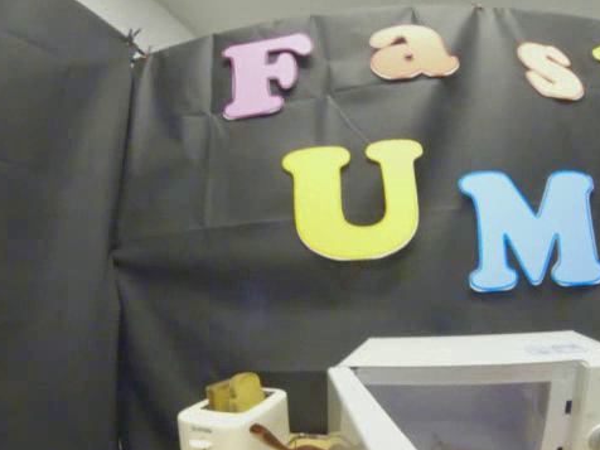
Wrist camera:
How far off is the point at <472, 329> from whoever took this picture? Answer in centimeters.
84.1

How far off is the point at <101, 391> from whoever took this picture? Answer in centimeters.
86.4

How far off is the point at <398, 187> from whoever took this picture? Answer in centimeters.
97.4

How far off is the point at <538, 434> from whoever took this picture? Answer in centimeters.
44.4

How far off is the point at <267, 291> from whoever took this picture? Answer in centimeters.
95.9

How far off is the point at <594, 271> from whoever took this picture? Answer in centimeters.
78.4

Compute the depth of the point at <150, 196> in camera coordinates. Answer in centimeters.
107.8

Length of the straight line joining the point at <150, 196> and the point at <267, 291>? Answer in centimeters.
45.7

